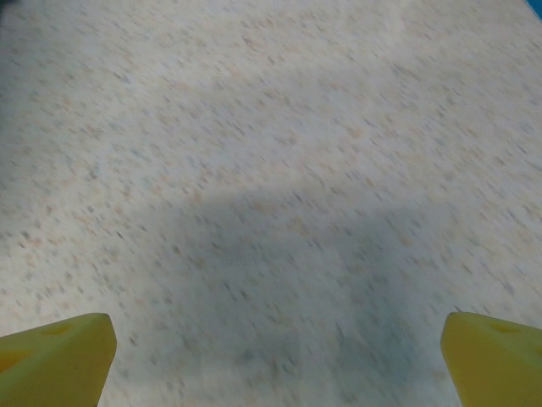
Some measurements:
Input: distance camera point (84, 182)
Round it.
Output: 7 inches.
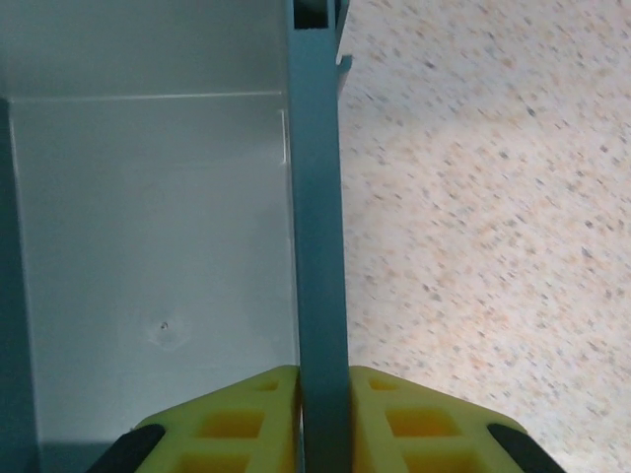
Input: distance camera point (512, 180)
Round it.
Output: 8 inches.
